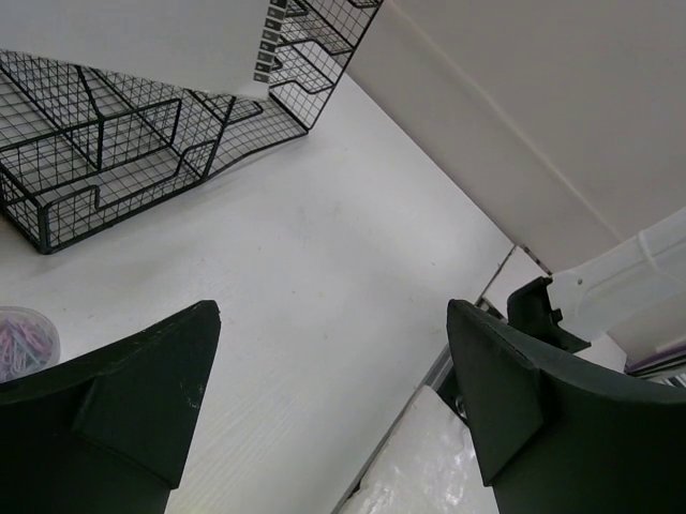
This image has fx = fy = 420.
Q: Where along the depth axis is the spot at pixel (638, 122), counting from the camera in centimeters? Return JSON.
A: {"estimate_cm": 60.1}
Q: Let me check the distance from the spot at pixel (321, 341) to the spot at pixel (638, 122). [centimeters] Return JSON.
A: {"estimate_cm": 55.5}
Q: Tell me how far into the scene the spot at pixel (321, 341) sits, measured from the camera. [centimeters] Return JSON.
A: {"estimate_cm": 45.0}
Q: How much farther into the scene does the spot at pixel (571, 95) lie than the spot at pixel (177, 59) in centimeters? Return JSON.
A: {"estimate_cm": 34.2}
Q: What's the distance from my viewpoint to the spot at pixel (449, 152) in centimeters? Return JSON.
A: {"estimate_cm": 77.0}
